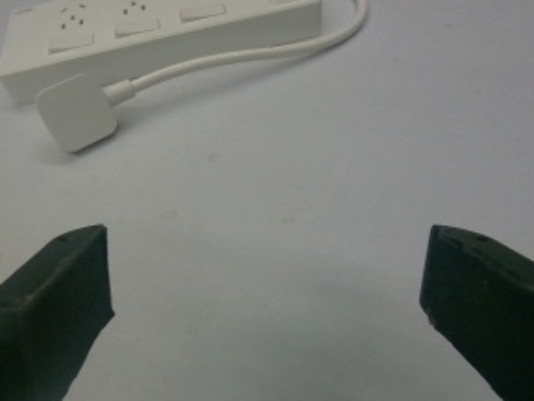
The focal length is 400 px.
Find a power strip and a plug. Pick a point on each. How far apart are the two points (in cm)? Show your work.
Power strip: at (108, 39), depth ~ 25.8 cm
Plug: at (74, 104), depth ~ 21.9 cm
Offset in the image plane ~ 5.4 cm
Depth offset = 25.8 - 21.9 = 3.9 cm
Total distance = sqrt(offset in the image plane**2 + depth offset**2) = sqrt(5.4**2 + 3.9**2) = 6.7 cm
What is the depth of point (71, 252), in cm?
8.1
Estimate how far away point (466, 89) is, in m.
0.227
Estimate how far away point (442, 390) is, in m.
0.140
